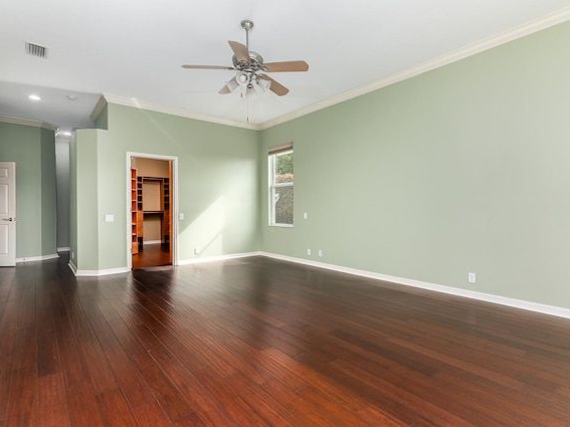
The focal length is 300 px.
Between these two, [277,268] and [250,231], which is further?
[250,231]

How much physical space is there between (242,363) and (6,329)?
2.52m

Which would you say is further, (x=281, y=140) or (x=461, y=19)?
(x=281, y=140)

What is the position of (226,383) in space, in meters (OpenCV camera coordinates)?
(-0.39, 1.15, 2.02)

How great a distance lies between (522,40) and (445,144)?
1.33 m

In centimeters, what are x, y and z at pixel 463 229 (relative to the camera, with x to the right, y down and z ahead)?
(234, 21, 387)

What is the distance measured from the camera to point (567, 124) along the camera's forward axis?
3131 mm

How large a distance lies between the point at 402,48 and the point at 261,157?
4.25 metres

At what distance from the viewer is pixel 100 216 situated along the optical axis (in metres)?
5.34

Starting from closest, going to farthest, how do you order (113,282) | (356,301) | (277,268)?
(356,301), (113,282), (277,268)

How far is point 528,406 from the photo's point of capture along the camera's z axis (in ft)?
5.79

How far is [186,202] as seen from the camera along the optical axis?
247 inches

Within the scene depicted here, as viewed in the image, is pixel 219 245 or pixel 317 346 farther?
pixel 219 245

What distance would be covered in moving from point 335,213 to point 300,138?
1.88 meters

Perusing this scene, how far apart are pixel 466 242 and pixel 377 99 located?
2587 mm

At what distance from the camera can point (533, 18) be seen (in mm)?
3222

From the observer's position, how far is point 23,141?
6.68 meters

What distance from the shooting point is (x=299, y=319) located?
124 inches

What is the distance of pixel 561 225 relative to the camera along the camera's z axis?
3183 millimetres

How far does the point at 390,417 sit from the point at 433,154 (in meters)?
3.53

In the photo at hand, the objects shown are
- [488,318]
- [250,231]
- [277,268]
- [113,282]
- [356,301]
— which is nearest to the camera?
[488,318]

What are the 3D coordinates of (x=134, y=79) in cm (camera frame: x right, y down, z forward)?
(-234, -208, 464)

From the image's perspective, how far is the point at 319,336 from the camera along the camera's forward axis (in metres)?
2.75
